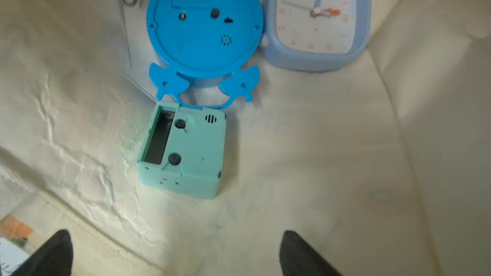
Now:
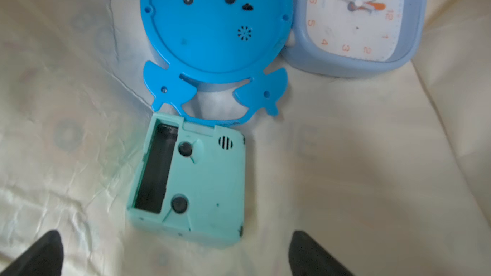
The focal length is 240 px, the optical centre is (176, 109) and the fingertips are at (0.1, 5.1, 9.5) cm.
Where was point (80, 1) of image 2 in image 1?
[102, 23]
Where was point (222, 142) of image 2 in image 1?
[208, 118]
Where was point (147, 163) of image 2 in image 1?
[152, 135]
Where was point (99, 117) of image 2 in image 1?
[119, 105]
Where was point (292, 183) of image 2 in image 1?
[269, 152]
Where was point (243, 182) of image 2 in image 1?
[223, 144]
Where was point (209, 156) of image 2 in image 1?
[197, 127]
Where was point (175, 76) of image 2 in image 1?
[173, 73]
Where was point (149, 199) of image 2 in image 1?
[153, 156]
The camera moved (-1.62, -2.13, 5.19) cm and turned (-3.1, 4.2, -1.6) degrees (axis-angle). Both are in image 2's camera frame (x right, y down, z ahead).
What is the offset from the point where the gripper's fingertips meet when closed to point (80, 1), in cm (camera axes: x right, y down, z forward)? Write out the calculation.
Match in image 1: (102, 23)
Lens distortion: small
Corrected for the turn = (102, 23) rotated by (3.1, -4.2, 1.6) degrees = (83, 3)
Parallax in x = 83 - 80 = 3 px, too small to triangulate
Depth by eye ≈ 18.9 cm
Right of the camera ≈ -7.5 cm
Down from the camera ≈ -7.9 cm
Offset = (right, down, depth) - fingertips = (-7.5, -7.9, 18.9) - (0.1, 5.1, 9.5) = (-7.6, -13.0, 9.4) cm
Would the fingertips close on that exact spot? no
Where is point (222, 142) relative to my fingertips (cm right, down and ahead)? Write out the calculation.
Match in image 1: (208, 118)
Lens distortion: small
Corrected for the turn = (208, 118) rotated by (3.1, -4.2, 1.6) degrees = (190, 106)
Parallax in y = 106 - 142 = -36 px
Pixels from centre = 106 - 109 = -3 px
Depth = (focal length · move down - pixels from centre · move ahead) / parallax = (240 · (-2.13) - (-3) · 5.19) / (-36) = (-511.2 - (-15.57)) / (-36) = -495.63 / (-36) = 13.8 cm
Right of the camera ≈ 2.7 cm
Down from the camera ≈ 1.7 cm
Offset = (right, down, depth) - fingertips = (2.7, 1.7, 13.8) - (0.1, 5.1, 9.5) = (2.6, -3.4, 4.3) cm
Would the fingertips close on that exact spot? no
